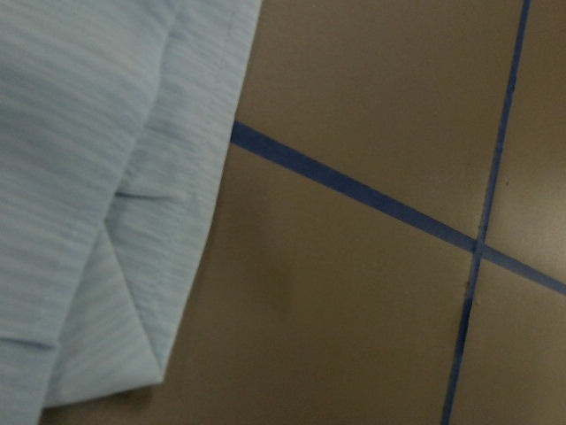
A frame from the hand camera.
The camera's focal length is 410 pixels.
Find the distance between the spot at pixel column 150, row 171 and the camera.
Roughly 15.3 centimetres

Give the depth of the spot at pixel column 42, row 48 relative to the camera.
Roughly 13.0 centimetres

depth check: the spot at pixel column 506, row 371 beyond the spot at pixel column 246, row 88? Yes or no?
Yes

Please tell me the depth of the spot at pixel column 191, row 189 as seen from the camera.
Roughly 16.3 centimetres

Give me the depth of the spot at pixel column 31, row 24.
Roughly 12.8 centimetres

depth of the spot at pixel column 50, row 81
Roughly 13.3 centimetres

In the actual world, the spot at pixel column 246, row 88 is how far from the spot at pixel column 191, row 189?
Roughly 5.1 centimetres

